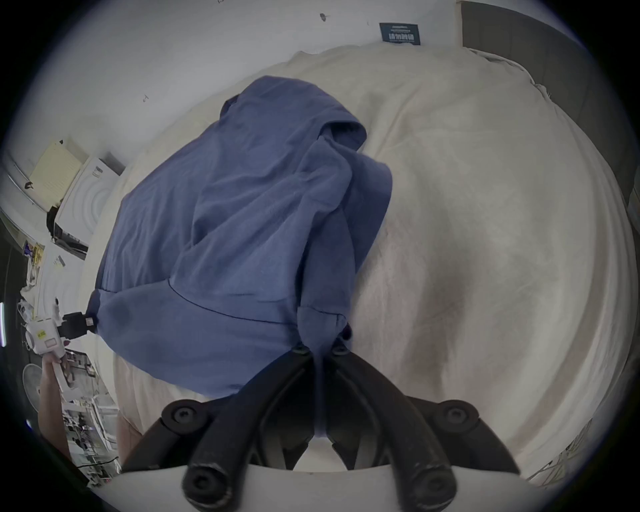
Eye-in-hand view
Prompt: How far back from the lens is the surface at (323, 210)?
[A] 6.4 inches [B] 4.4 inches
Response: B

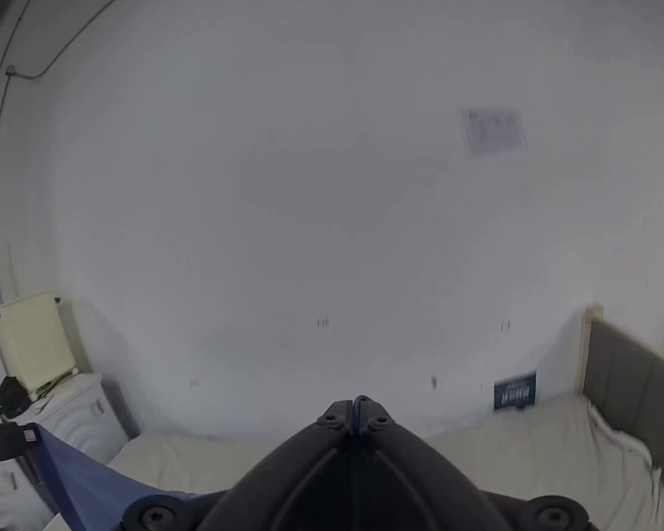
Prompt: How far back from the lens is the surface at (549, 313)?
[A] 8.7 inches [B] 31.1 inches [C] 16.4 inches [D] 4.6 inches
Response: B

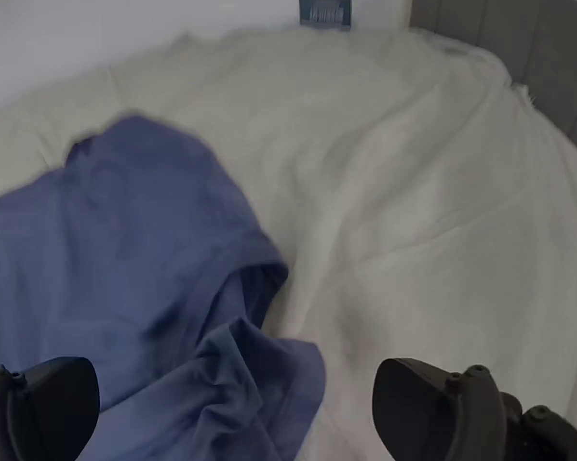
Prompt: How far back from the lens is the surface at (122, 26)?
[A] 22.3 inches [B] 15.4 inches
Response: A

